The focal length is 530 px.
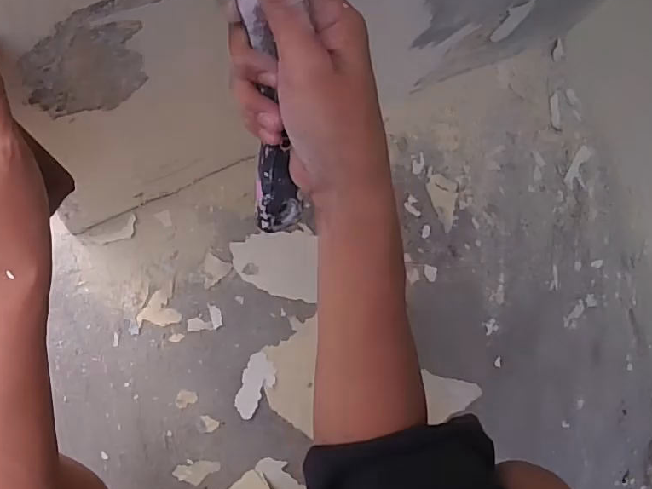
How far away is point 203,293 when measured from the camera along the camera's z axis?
0.625 metres

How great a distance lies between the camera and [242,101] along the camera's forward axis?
238mm

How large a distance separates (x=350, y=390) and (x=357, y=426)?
28 mm

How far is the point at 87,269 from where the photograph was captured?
0.589 meters

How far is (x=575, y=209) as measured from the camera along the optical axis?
79.0cm

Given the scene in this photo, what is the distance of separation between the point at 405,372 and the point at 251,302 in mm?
349

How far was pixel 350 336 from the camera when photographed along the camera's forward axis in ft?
0.980

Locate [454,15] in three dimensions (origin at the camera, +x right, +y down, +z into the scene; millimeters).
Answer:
(150, -235, 505)

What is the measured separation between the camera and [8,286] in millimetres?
223

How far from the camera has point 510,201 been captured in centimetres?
75.6

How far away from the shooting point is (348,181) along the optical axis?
9.42 inches

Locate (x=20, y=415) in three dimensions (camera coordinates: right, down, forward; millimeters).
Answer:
(-155, 90, 229)

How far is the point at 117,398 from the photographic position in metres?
0.577

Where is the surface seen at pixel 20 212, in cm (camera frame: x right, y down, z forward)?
(-14.1, -1.7, 21.4)
